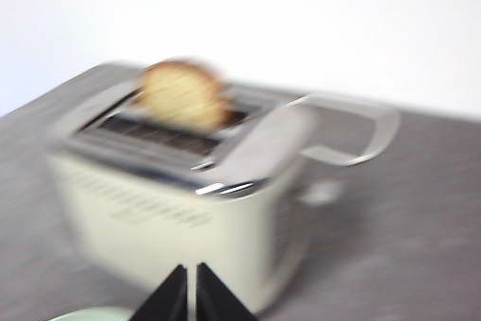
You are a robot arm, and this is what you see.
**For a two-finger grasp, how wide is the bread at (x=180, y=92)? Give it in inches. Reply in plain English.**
The bread at (x=180, y=92) measures 2.4 inches across.

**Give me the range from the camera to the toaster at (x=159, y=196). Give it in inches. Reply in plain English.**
Measured from the camera, the toaster at (x=159, y=196) is 14.2 inches away.

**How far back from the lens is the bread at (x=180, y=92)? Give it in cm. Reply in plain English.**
In this image, the depth of the bread at (x=180, y=92) is roughly 41.3 centimetres.

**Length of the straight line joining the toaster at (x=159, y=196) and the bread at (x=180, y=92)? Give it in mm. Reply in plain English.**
The actual distance between the toaster at (x=159, y=196) and the bread at (x=180, y=92) is close to 112 millimetres.

